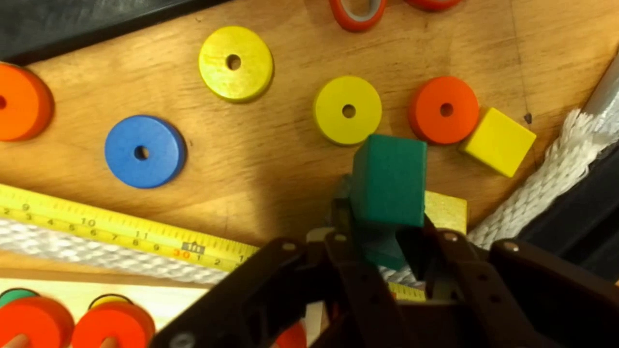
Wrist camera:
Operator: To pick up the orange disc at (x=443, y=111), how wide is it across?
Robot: 3.7 cm.
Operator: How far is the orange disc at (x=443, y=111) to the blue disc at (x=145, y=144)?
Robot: 15.7 cm.
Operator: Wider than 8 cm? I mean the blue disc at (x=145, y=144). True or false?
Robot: False.
